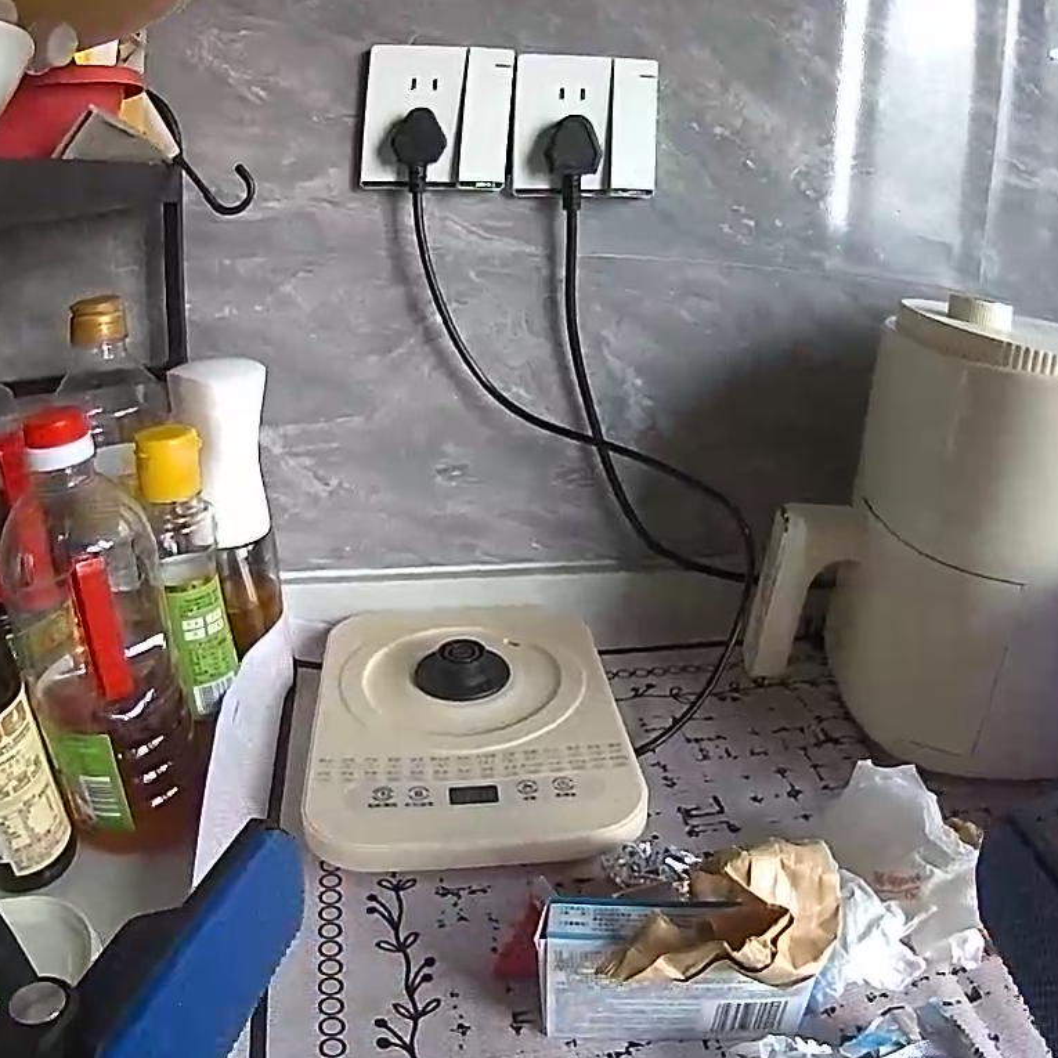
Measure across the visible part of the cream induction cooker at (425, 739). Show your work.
Physical size ≈ 17.2 cm
Opposite edges: (309, 745), (626, 731)
Size in the image = sqrt((626 - 309)^2 + (745 - 731)^2) = 317 px
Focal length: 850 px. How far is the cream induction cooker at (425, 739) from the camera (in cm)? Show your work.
Distance = focal length * physical size / size in the image = 850 * 17.2 / 317 = 46.1 cm
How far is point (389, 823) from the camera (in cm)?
37.8
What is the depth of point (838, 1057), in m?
0.28
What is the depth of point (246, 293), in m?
0.46
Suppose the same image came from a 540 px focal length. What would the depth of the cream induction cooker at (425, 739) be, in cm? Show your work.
Distance = focal length * physical size / size in the image = 540 * 17.2 / 317 = 29.3 cm
